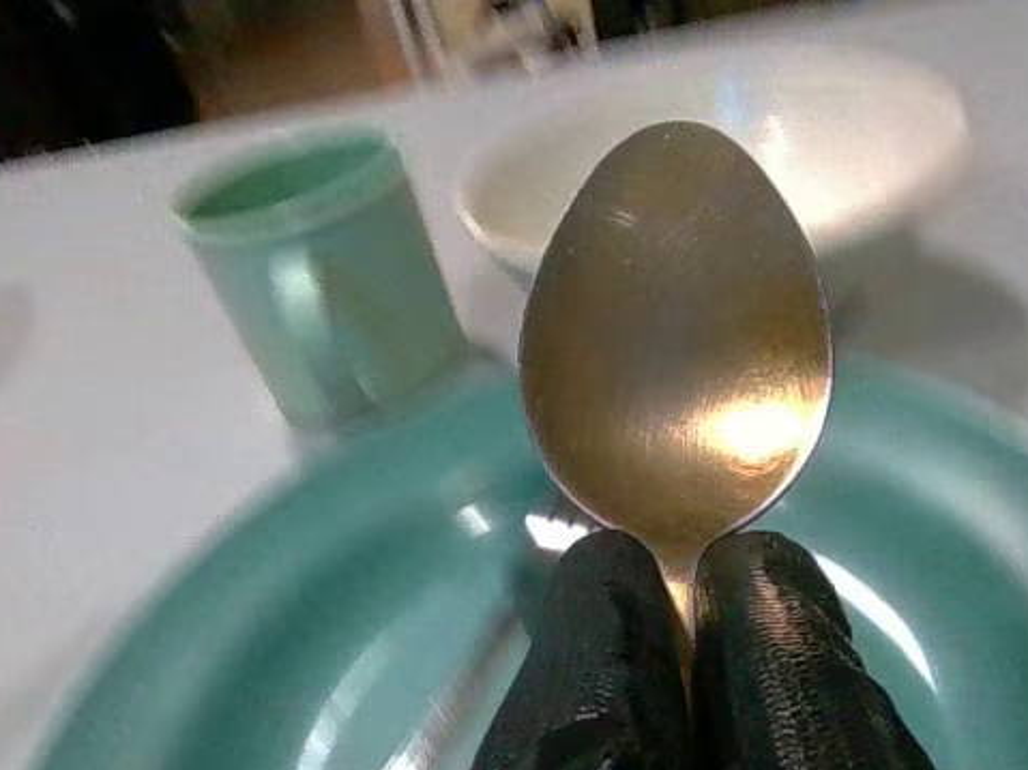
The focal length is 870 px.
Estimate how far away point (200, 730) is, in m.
0.187
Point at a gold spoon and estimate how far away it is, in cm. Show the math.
Position in the image: (679, 342)
Edge pixels: (569, 497), (784, 200)
Size in pixels = sqrt((784 - 569)**2 + (497 - 200)**2) = 367 px
Actual size ~ 5.0 cm
Depth = focal length * actual size / size in pixels = 870 * 5.0 / 367 = 11.9 cm
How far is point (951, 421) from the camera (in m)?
0.192
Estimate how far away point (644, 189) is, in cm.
12.1
